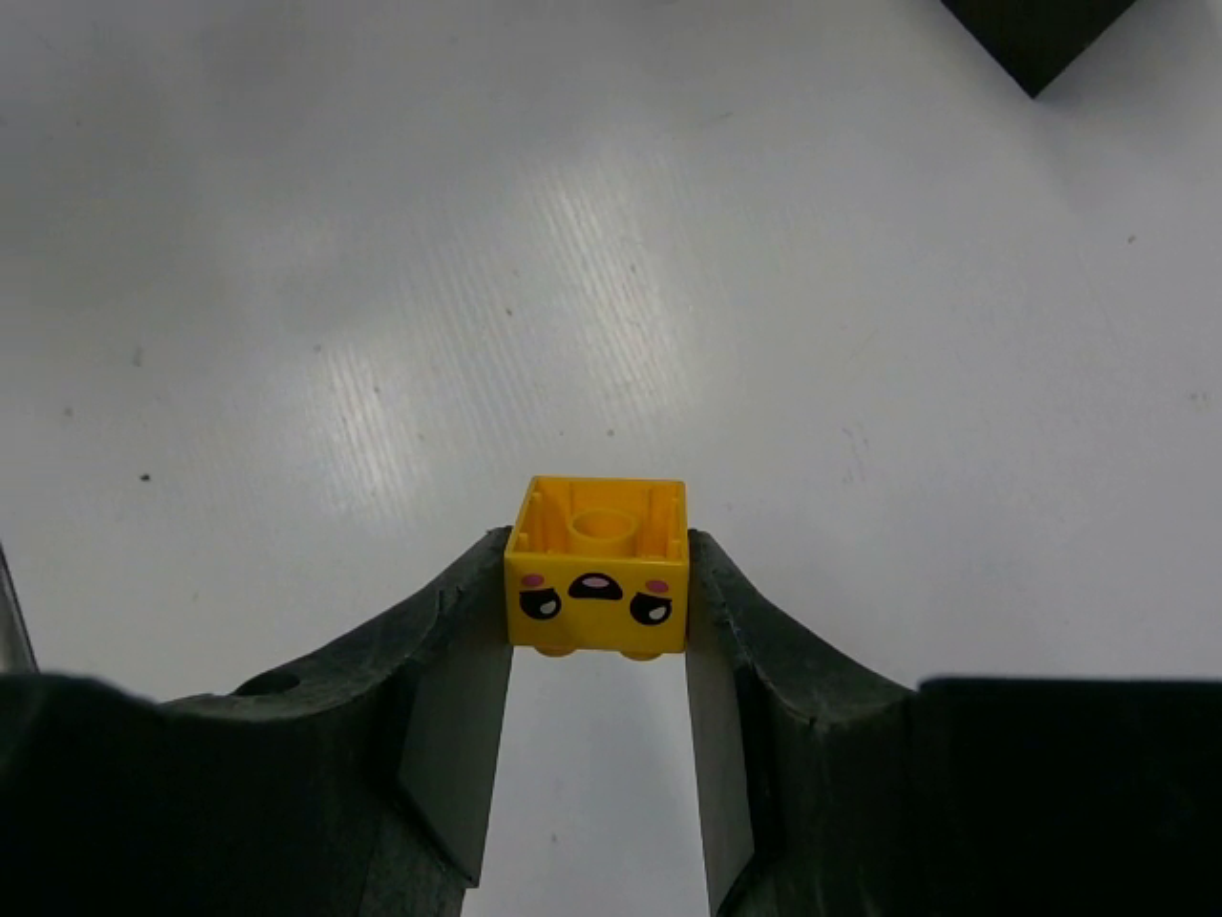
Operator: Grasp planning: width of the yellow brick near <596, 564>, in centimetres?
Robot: Approximately 3.2 cm
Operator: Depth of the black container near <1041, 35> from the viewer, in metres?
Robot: Approximately 0.336 m
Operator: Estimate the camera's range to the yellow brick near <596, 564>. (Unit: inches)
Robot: Approximately 5.0 in
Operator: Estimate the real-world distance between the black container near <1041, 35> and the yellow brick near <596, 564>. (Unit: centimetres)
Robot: Approximately 35.2 cm
